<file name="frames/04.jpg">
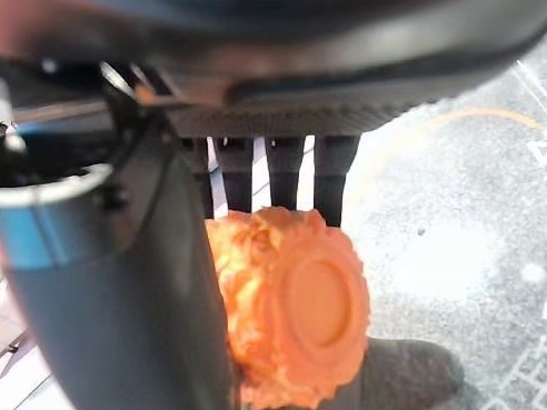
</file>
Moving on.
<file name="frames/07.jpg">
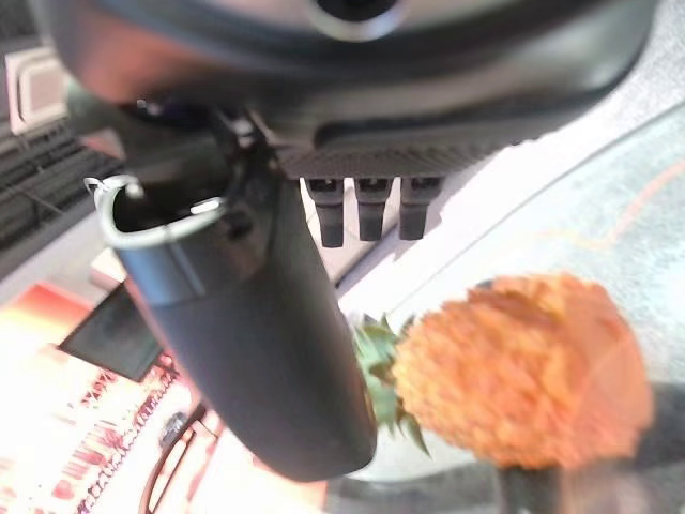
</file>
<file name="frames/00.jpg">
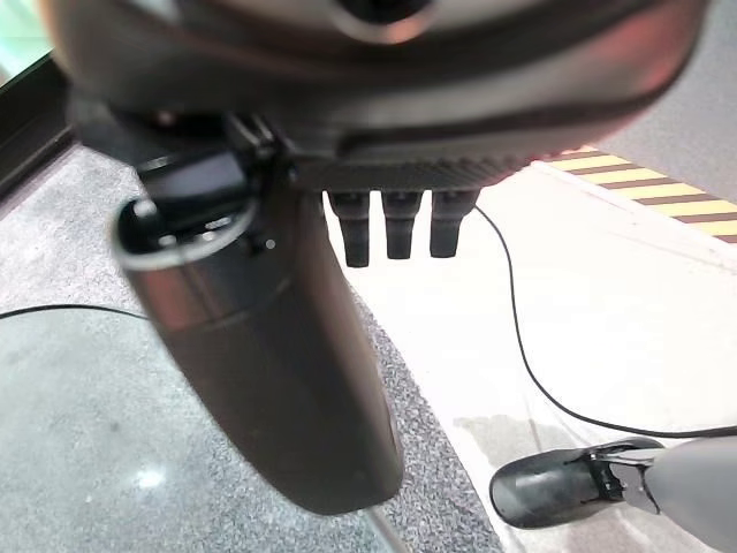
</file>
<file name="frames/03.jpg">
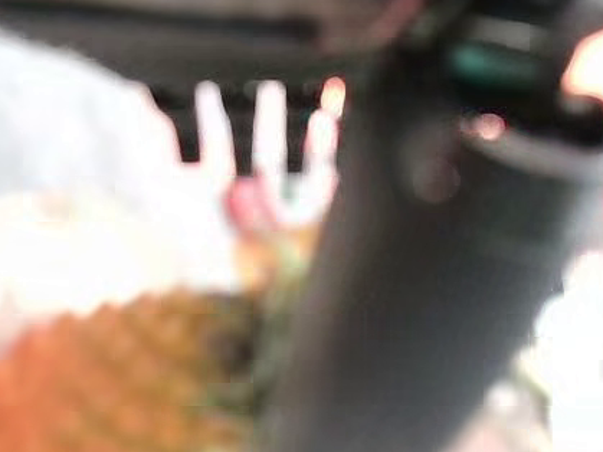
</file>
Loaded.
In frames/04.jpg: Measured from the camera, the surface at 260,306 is 9.8 centimetres away.
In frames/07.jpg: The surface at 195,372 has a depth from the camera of 6.1 centimetres.
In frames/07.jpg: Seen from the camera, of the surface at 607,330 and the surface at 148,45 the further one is the surface at 607,330.
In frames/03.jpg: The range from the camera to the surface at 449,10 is 5.0 centimetres.
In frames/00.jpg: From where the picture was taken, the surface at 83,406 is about 54.3 centimetres away.
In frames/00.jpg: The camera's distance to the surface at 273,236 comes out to 6.7 centimetres.
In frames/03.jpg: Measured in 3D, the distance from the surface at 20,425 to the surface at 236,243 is 28.9 centimetres.
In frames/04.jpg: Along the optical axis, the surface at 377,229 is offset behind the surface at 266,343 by 10.1 centimetres.
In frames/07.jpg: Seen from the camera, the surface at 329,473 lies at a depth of 8.9 centimetres.
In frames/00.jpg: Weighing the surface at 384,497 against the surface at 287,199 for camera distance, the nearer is the surface at 287,199.
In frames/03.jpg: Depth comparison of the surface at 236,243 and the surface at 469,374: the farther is the surface at 236,243.
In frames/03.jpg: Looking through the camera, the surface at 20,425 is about 13.9 centimetres away.
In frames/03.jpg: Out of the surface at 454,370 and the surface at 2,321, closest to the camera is the surface at 454,370.
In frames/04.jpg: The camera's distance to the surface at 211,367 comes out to 6.3 centimetres.
